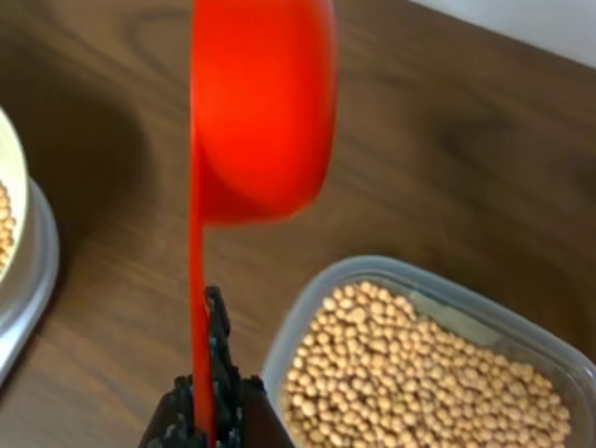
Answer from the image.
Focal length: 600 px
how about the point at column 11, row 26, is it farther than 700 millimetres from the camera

no

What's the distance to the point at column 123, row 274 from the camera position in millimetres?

366 millimetres

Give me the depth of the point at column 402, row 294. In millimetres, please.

324 millimetres

